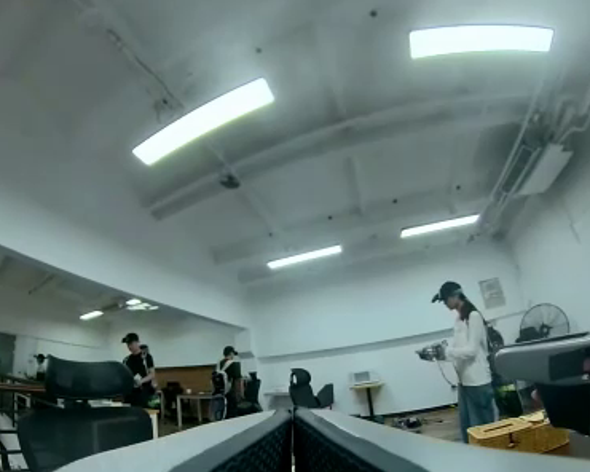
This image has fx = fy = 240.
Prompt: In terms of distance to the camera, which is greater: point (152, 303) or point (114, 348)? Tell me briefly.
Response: Of point (152, 303) and point (114, 348), the camera is farther from point (114, 348).

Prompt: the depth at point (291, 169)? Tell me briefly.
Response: The depth of point (291, 169) is 293 cm.

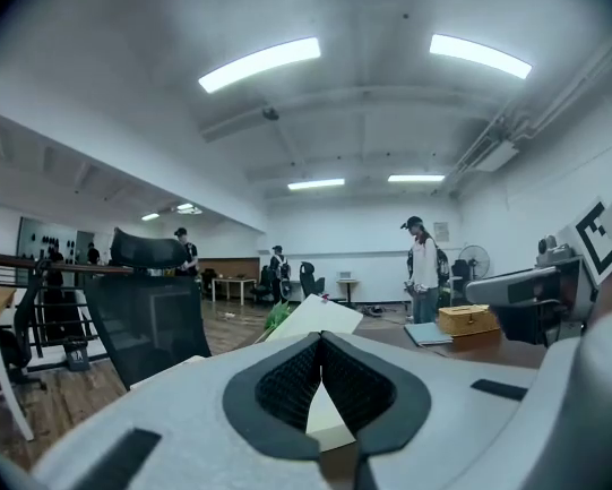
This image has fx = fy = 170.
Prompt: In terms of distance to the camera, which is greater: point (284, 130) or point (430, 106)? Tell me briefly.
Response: Of point (284, 130) and point (430, 106), the camera is farther from point (284, 130).

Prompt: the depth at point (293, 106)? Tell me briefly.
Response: The depth of point (293, 106) is 225 cm.

